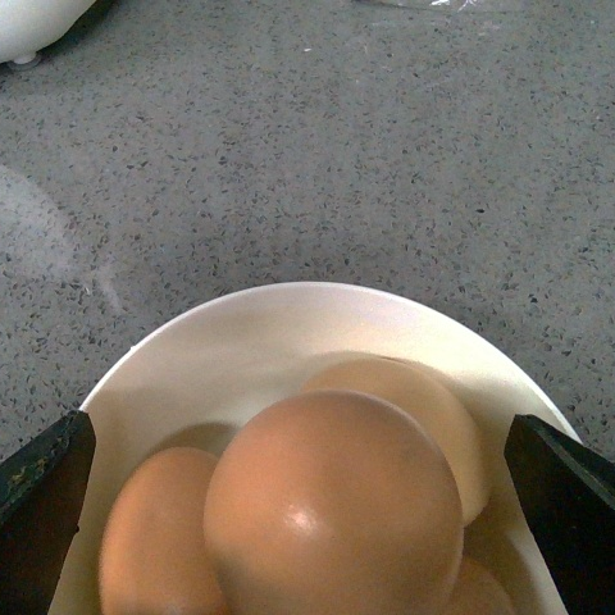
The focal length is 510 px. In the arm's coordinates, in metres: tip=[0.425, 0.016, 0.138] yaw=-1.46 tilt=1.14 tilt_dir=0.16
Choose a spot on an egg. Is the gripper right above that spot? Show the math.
Egg: pixel (333, 502)
Spot straight below the gripper: (288, 428)
Gap right in the image ~ 0.006 m
Gap up in the image ~ -0.020 m
Image right, in the arm's axes = (cos(yaw), sin(yaw)) = (cos(-1.46), sin(-1.46)) = (0.111, -0.994)
Image up, in the arm's axes = (-sin(yaw), cos(yaw)) = (0.994, 0.111)
Move = gap right * image right + gap up * image up = 0.006 * (0.111, -0.994) + (-0.020) * (0.994, 0.111) = (-0.019, -0.008) m
Target = tip + move = (0.425, 0.016) + (-0.019, -0.008) = (0.406, 0.008) m
Distance to move = sqrt((-0.019)**2 + (-0.008)**2) = 0.021 m
Lined up (within 0.02 m)? 0.021 >= 0.02, so no
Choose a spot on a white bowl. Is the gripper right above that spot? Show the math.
White bowl: pixel (242, 351)
Spot straight below the gripper: (288, 428)
Gap right in the image ~ -0.012 m
Gap up in the image ~ 0.030 m
Image right, in the arm's axes = (cos(yaw), sin(yaw)) = (cos(-1.46), sin(-1.46)) = (0.111, -0.994)
Image up, in the arm's axes = (-sin(yaw), cos(yaw)) = (0.994, 0.111)
Move = gap right * image right + gap up * image up = -0.012 * (0.111, -0.994) + 0.030 * (0.994, 0.111) = (0.028, 0.015) m
Target = tip + move = (0.425, 0.016) + (0.028, 0.015) = (0.453, 0.031) m
Distance to move = sqrt(0.028**2 + 0.015**2) = 0.032 m
Lined up (within 0.02 m)? 0.032 >= 0.02, so no
